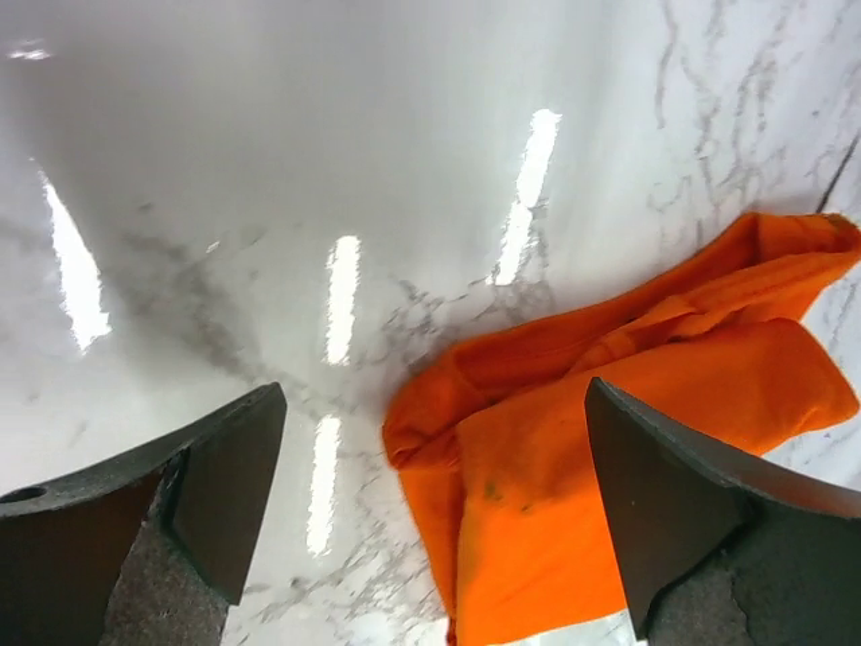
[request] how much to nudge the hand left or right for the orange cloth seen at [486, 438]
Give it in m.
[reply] Right: 0.017m.
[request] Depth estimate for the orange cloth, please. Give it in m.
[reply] 0.169m.
